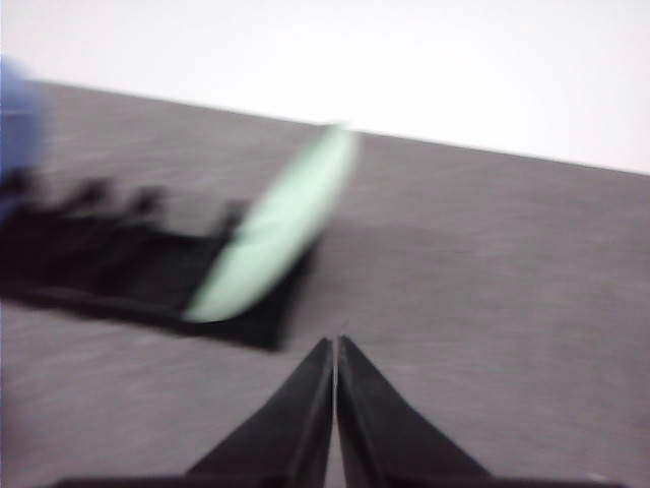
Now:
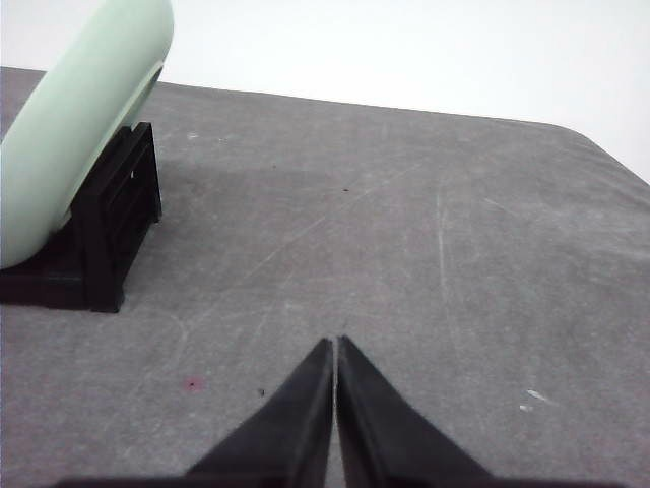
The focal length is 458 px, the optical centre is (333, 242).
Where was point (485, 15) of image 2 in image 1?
[629, 78]
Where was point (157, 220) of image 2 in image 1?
[314, 272]
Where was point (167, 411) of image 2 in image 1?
hidden
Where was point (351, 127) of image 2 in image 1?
[479, 178]
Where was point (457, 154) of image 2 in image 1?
[579, 216]
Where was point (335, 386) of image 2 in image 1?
on the gripper
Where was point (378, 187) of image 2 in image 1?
[495, 251]
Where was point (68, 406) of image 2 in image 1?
hidden
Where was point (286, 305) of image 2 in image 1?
[408, 361]
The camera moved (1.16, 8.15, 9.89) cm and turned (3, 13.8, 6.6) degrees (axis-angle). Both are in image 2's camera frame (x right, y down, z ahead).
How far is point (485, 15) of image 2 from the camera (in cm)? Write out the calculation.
Same point in image 1: (629, 78)
Lens distortion: small
Without the rotation = (629, 78) rotated by (-3, -13.8, -6.6) degrees = (472, 98)
Shift in y = 98 - 15 = 83 px
Pixels from centre = 98 - 242 = -144 px
Depth = (focal length * move down - pixels from centre * move ahead) / shift = (458 * 8.15 - (-144) * 9.89) / 83 = (3732.7 - (-1424.16)) / 83 = 5156.86 / 83 = 62.1 cm
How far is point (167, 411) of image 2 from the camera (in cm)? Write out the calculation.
Same point in image 1: hidden, so can't triangulate
Depth by eye ~ 23.0 cm
